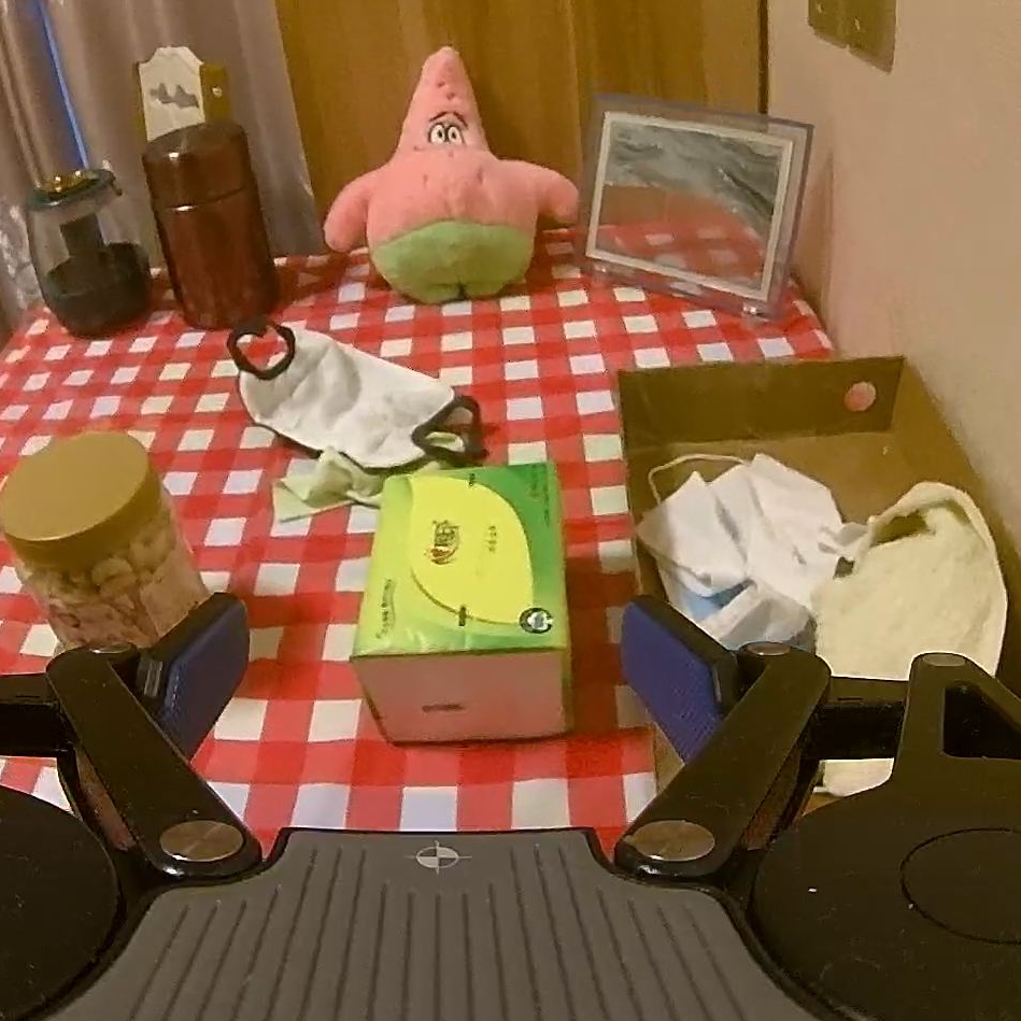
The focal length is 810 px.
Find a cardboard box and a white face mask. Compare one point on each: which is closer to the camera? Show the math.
Cardboard box: pixel (465, 615), depth: about 35.5 cm
White face mask: pixel (321, 393), depth: about 63.3 cm
Comparison: 35.5 < 63.3
Answer: cardboard box
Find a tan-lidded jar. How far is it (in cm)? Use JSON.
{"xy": [82, 509], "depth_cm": 38.4}
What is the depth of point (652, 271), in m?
0.73
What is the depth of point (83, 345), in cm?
81.3
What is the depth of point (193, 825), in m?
0.06
